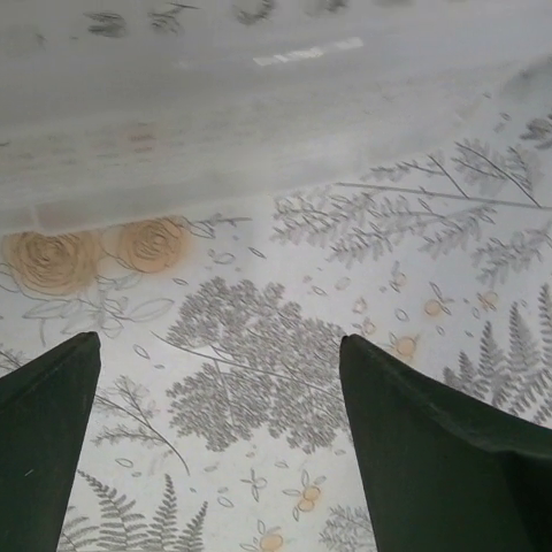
Horizontal alignment with the container at column 47, row 115 requires moving which way, left or right?
Answer: left
How much distance separates the camera from the container at column 47, row 115 (centimetres)? No need to be exact. Write numbers in words.
Answer: nineteen centimetres
How far laterally do the gripper fingers have to travel to be aligned with the floral cloth at column 504, row 253 (centimetres)? No need to be exact. Write numbers in words.
Answer: fourteen centimetres right
